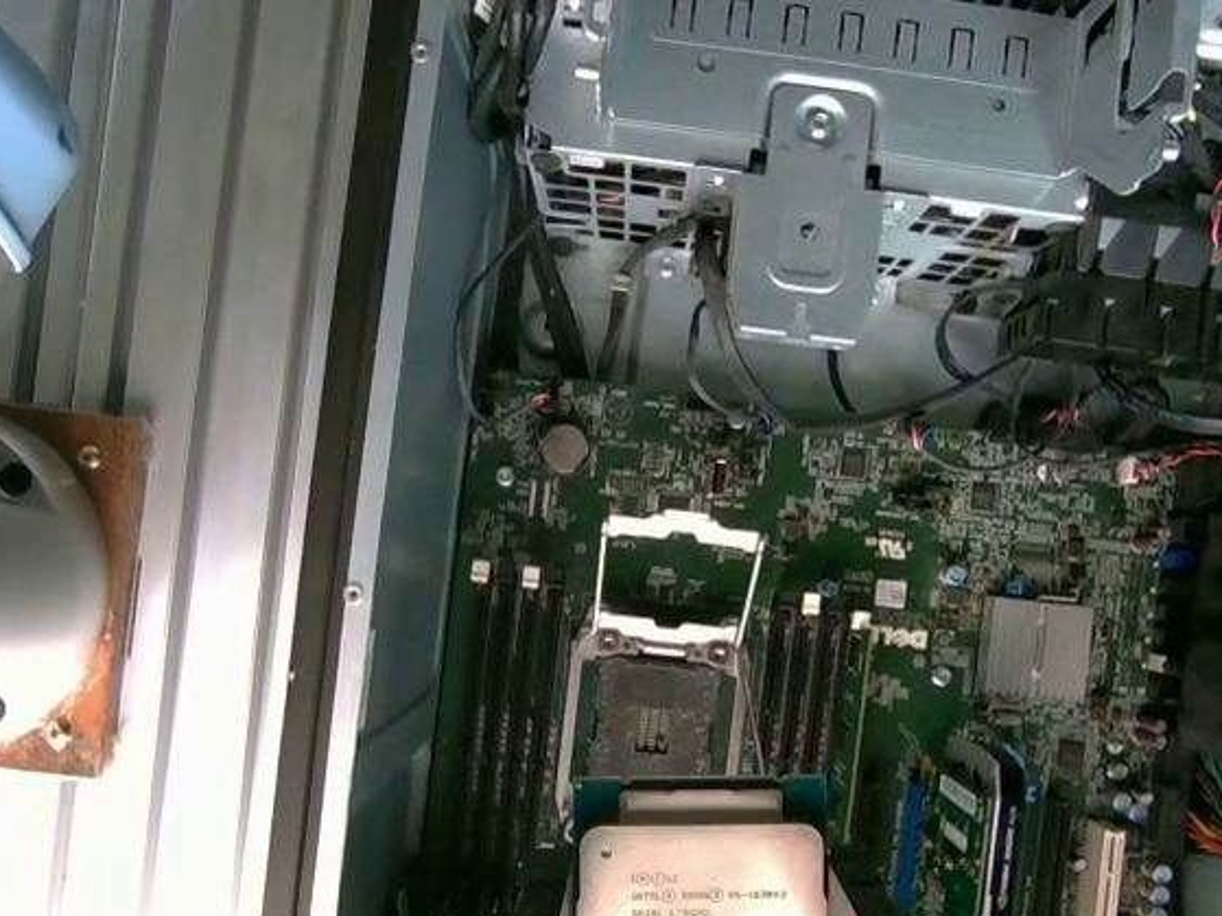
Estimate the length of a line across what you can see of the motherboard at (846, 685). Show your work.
Real size ~ 30.7 cm
Endpoints: (447, 648), (1161, 715)
Size in pixels = sqrt((1161 - 447)**2 + (715 - 648)**2) = 717 px
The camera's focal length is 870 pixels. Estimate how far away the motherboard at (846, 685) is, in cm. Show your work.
Distance from the camera = focal length * real size / size in pixels = 870 * 30.7 / 717 = 37.3 cm
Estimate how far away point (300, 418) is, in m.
0.389
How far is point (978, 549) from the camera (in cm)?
37.3
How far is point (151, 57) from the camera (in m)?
0.388
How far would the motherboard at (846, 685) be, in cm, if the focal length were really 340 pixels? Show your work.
Distance from the camera = focal length * real size / size in pixels = 340 * 30.7 / 717 = 14.6 cm
